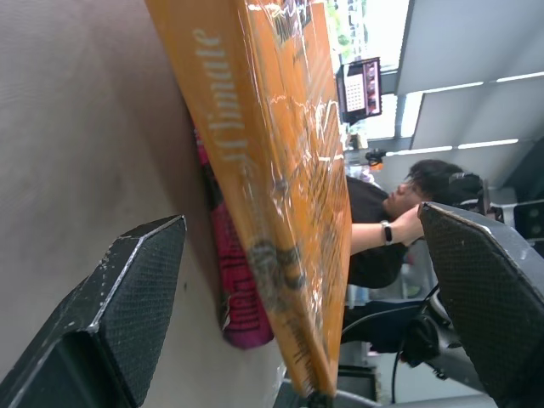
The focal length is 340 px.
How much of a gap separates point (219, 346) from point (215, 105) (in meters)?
0.138

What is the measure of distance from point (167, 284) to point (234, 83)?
0.057 metres

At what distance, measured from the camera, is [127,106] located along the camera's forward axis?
0.128 meters

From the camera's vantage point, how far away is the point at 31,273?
3.47 inches

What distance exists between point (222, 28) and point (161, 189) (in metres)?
0.076

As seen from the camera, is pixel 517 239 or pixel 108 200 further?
pixel 108 200

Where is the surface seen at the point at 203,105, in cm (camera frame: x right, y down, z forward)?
(-2.0, -2.9, 9.6)

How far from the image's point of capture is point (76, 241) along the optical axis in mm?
101

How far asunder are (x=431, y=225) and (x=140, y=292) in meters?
0.079

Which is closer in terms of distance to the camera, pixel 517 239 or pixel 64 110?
pixel 517 239

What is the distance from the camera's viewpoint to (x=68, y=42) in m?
0.106

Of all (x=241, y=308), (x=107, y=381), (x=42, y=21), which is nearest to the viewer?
(x=107, y=381)

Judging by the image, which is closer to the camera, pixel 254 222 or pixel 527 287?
pixel 527 287

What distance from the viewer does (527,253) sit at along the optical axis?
0.067 metres

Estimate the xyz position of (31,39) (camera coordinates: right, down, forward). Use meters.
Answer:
(-0.068, -0.047, 0.094)

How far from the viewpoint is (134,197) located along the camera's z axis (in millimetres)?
126

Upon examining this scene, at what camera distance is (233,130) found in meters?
0.100

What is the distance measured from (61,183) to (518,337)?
0.389ft

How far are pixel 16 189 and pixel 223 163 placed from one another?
0.056m

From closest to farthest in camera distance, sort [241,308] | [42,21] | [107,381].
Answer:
[107,381] < [42,21] < [241,308]

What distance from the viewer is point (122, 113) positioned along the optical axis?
0.410 feet

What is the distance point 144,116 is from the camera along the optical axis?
136mm

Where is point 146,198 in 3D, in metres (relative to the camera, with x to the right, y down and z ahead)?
(-0.050, -0.003, 0.132)
